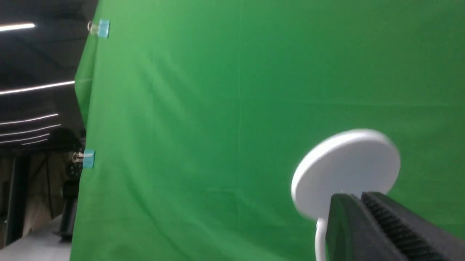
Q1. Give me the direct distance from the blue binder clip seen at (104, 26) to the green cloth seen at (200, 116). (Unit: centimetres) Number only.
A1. 28.3

